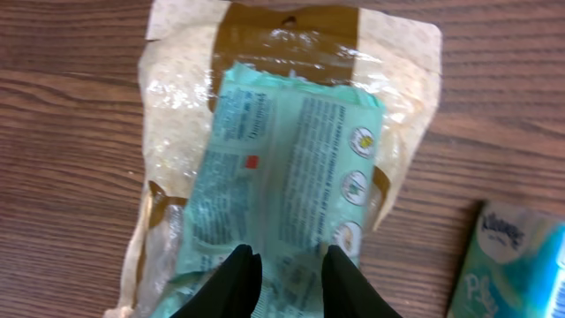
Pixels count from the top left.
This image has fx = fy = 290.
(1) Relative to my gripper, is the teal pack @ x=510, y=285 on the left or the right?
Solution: Right
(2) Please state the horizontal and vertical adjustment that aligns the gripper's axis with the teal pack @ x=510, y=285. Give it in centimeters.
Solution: Right by 9.1 cm, then down by 2.2 cm
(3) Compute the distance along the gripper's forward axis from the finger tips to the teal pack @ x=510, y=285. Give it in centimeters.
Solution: About 0.9 cm
